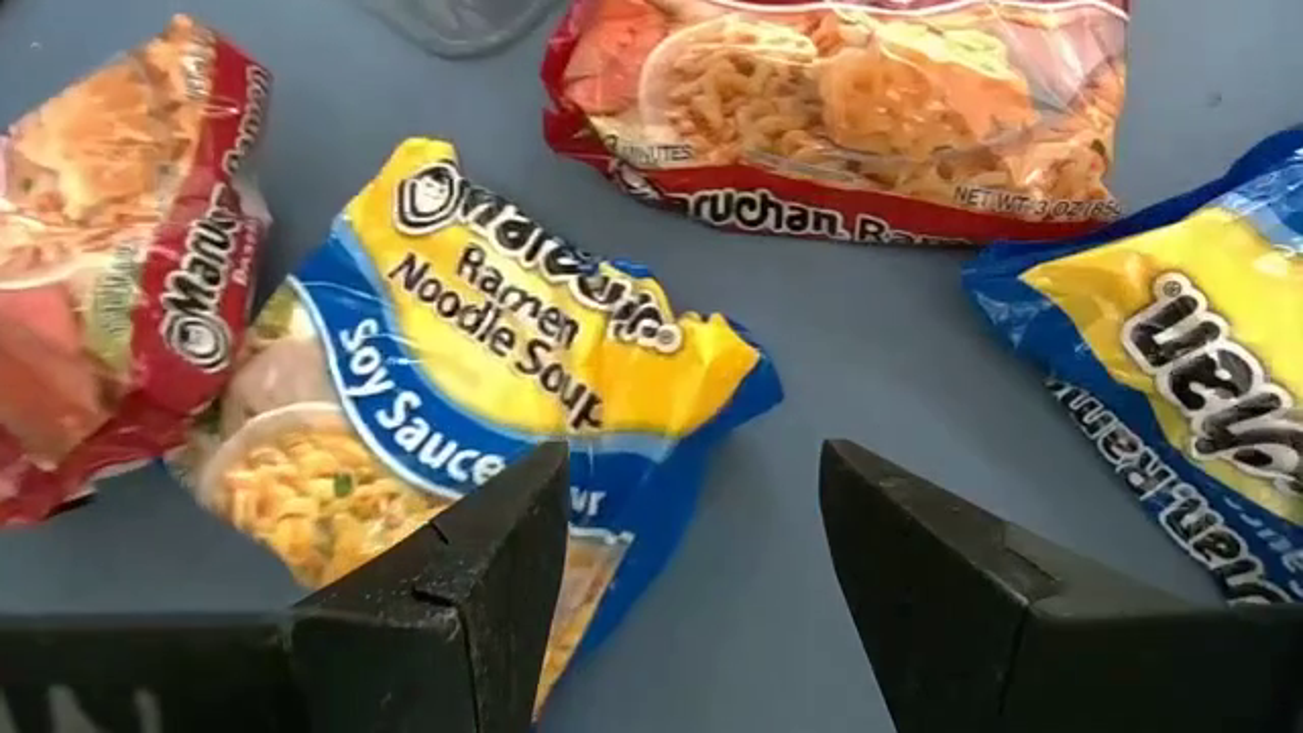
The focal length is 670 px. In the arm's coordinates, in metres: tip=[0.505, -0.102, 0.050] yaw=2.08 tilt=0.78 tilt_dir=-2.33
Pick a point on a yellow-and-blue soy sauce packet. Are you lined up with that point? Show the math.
Yellow-and-blue soy sauce packet: at (469, 387)
Spot straight below the gripper: (750, 513)
Offset right in the image ≈ -0.050 m
Offset up in the image ≈ 0.022 m
Image right, in the arm's axes = (cos(yaw), sin(yaw)) = (cos(2.08), sin(2.08)) = (-0.487, 0.873)
Image up, in the arm's axes = (-sin(yaw), cos(yaw)) = (-0.873, -0.487)
Move = offset right · image right + offset up · image up = -0.050 · (-0.487, 0.873) + 0.022 · (-0.873, -0.487) = (0.005, -0.054) m
New position = tip + move = (0.505, -0.102) + (0.005, -0.054) = (0.510, -0.156) m
Distance to move = √(0.005² + (-0.054)²) = 0.054 m
Lined up (within 0.02 m)? 0.054 ≥ 0.02, so no
